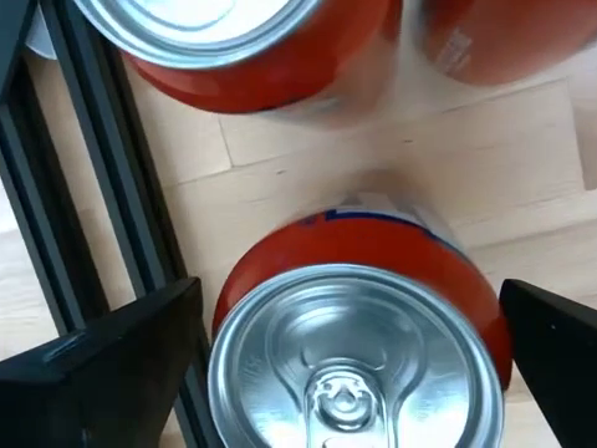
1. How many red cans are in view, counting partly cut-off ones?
There are three red cans.
2. What depth would a depth sensor at the camera report for the upright red can at pixel (x=353, y=336) in inches? No need to be exact. Use a full sentence.
The depth at the upright red can at pixel (x=353, y=336) is 3 inches.
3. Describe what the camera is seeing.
A top-down view of red cans with silver lids on a light wooden surface, with black gripper fingers on either side of the nearest one and black rails along the left.
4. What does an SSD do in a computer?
It stores files and programs on flash memory, keeping them even when the power is off.
